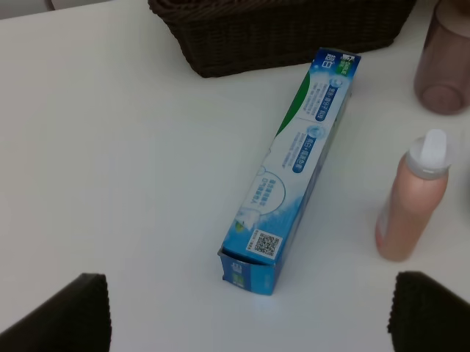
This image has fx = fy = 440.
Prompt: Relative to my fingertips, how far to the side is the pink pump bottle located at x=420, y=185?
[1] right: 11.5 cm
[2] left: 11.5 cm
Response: [1]

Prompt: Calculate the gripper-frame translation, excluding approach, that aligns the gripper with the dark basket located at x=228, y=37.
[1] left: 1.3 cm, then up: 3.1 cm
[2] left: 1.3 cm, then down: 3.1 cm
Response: [1]

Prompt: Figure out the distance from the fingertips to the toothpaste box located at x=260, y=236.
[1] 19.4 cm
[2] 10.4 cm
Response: [1]

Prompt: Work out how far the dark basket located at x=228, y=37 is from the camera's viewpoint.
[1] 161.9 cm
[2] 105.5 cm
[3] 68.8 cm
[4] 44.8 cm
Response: [4]

